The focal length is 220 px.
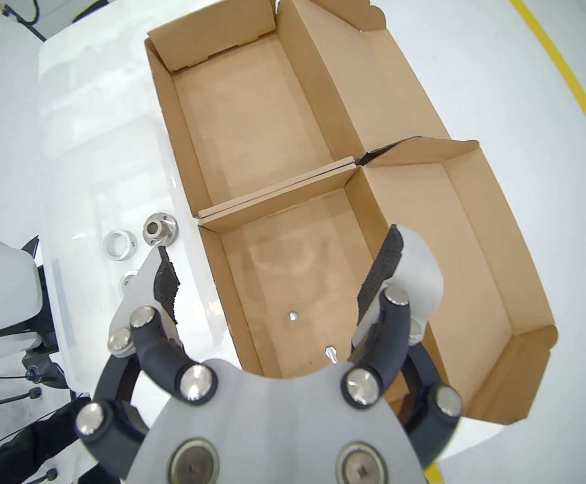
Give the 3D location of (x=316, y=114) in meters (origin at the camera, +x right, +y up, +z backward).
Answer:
(0.052, 0.188, -0.344)

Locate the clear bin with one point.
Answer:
(114,161)

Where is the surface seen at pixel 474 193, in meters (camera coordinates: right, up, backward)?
(0.320, 0.067, -0.346)

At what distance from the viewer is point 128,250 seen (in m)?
0.337

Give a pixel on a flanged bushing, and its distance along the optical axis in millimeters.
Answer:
(158, 228), 336 millimeters

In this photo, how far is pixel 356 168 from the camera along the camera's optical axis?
0.275 metres

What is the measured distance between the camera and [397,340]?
0.068 meters

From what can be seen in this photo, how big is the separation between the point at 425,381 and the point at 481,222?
39.2cm

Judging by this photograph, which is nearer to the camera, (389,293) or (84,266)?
(389,293)

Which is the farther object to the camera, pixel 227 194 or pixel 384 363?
pixel 227 194

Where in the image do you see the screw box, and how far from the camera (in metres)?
(480, 256), 0.331 metres

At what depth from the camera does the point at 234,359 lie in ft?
1.035

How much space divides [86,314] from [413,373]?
1.283 ft

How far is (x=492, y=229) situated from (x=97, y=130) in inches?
27.81

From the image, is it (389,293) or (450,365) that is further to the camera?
(450,365)

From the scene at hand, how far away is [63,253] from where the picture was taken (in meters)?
0.291

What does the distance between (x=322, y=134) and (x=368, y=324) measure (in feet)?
1.069

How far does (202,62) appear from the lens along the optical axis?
38.2 centimetres

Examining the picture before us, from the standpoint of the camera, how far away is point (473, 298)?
286 mm

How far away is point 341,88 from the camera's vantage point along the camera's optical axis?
0.291m
